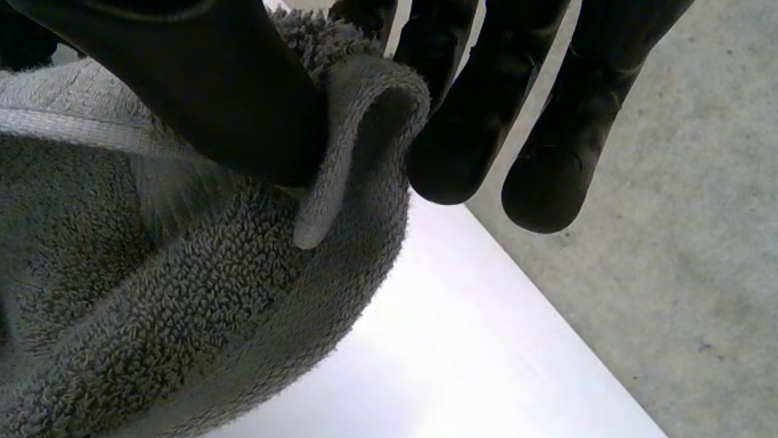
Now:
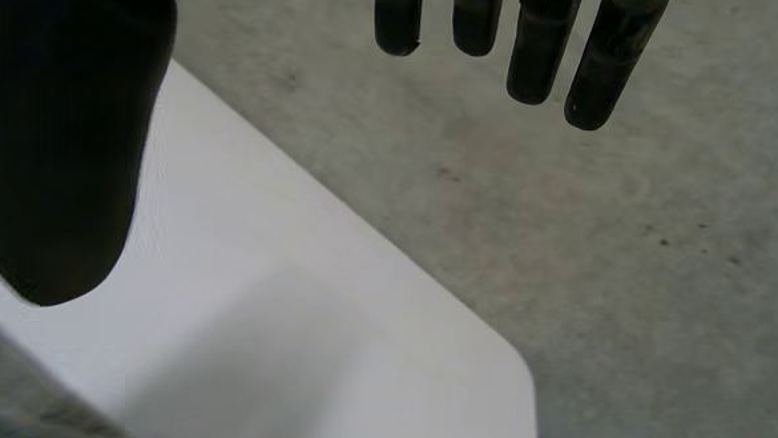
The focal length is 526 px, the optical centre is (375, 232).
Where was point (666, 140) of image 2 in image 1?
out of view
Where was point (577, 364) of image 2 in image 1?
out of view
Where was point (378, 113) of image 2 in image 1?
[646, 280]
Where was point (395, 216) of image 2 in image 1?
[646, 377]
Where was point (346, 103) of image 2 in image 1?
[615, 265]
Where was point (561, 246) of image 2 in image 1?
out of view
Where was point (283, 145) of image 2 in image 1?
[546, 290]
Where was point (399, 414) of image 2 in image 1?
out of view
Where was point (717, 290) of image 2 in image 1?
out of view
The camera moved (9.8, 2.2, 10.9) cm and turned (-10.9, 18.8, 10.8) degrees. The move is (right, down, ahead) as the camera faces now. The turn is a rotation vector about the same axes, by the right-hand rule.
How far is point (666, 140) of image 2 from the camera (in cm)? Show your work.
In image 1: out of view, so can't triangulate
Depth by eye ≈ 53.2 cm
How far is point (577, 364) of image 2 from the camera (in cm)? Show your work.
In image 1: out of view, so can't triangulate
Depth by eye ≈ 64.2 cm
